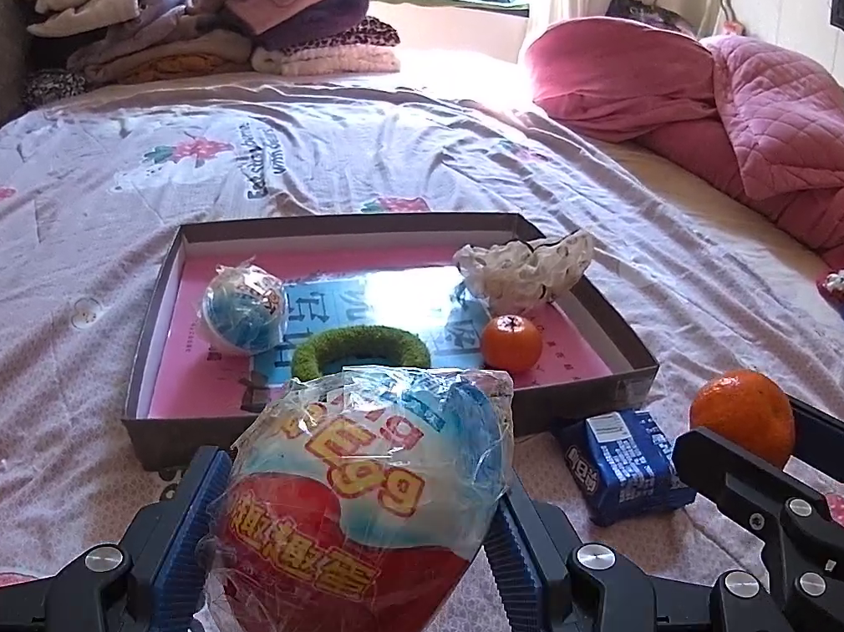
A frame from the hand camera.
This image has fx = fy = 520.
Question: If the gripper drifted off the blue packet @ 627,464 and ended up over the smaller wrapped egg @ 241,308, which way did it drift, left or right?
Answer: Left

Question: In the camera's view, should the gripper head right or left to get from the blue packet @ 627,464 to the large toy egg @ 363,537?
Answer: Left

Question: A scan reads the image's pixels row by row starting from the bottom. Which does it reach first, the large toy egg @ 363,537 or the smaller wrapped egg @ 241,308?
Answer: The large toy egg

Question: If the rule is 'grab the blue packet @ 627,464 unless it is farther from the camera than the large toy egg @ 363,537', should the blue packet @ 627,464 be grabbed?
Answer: No

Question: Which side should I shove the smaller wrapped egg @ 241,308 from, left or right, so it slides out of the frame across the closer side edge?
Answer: Right

